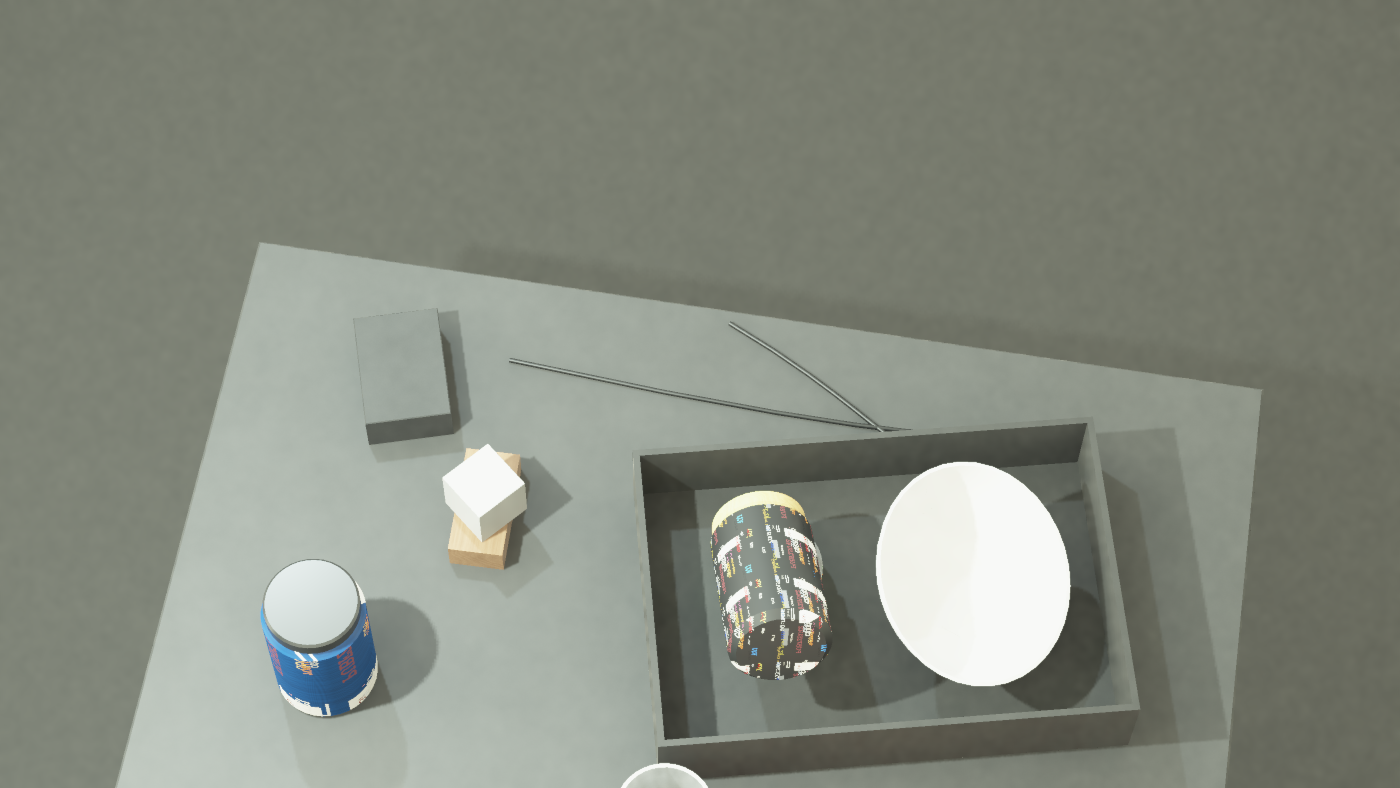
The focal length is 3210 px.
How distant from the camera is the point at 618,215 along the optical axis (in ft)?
11.91

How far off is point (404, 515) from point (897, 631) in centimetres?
44.4

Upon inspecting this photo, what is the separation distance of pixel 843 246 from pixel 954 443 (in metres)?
0.99

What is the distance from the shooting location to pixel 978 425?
2637 millimetres

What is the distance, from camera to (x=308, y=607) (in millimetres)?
2486

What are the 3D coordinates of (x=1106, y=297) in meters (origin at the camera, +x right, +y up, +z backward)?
(0.454, 0.108, -3.588)

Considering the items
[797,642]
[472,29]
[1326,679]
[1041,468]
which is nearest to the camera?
[797,642]

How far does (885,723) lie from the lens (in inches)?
98.97

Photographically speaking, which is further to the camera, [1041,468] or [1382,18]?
[1382,18]

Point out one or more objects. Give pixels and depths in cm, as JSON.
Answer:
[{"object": "block", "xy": [485, 493], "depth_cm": 260.3}]

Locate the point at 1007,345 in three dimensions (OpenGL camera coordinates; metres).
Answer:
(0.341, 0.054, -3.558)

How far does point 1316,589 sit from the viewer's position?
342.4 cm

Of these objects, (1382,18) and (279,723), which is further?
(1382,18)

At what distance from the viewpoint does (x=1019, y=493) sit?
2.59 meters

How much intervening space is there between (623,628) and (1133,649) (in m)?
0.42

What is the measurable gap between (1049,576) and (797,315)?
102.1cm

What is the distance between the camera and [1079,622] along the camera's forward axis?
8.643 ft

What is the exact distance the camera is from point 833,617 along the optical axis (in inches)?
103.71
